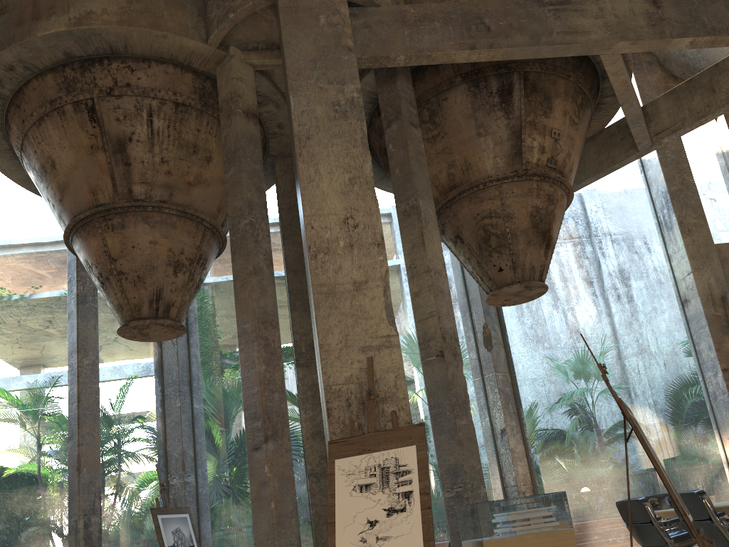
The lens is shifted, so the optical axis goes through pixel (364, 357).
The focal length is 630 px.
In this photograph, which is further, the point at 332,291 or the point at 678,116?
the point at 678,116

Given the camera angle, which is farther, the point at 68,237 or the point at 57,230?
the point at 57,230

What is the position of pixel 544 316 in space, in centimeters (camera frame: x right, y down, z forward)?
(1474, -341, 5132)

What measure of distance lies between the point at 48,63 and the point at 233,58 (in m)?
2.02

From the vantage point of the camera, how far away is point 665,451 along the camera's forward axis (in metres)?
49.1

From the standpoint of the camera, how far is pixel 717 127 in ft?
39.7

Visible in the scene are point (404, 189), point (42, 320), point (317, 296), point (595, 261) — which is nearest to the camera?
point (317, 296)

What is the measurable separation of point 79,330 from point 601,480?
40.7 meters

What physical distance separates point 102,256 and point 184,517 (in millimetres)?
3381

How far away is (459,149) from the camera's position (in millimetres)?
7804

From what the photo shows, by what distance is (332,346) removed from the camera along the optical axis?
476 centimetres

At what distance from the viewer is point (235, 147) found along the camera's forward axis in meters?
6.85

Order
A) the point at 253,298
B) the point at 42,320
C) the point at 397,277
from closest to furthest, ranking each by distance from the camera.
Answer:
the point at 253,298 < the point at 42,320 < the point at 397,277

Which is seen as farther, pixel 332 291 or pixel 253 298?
pixel 253 298

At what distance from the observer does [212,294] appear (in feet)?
140

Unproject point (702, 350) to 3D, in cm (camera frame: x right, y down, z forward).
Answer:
(593, -14, 1098)

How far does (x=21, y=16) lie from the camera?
6698mm

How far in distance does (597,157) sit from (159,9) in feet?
21.3

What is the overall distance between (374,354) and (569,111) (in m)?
5.07

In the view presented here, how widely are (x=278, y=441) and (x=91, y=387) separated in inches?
169

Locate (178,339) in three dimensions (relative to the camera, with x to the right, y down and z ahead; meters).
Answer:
(-3.08, -0.31, 10.35)

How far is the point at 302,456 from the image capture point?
1621 inches

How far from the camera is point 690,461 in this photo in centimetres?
4327
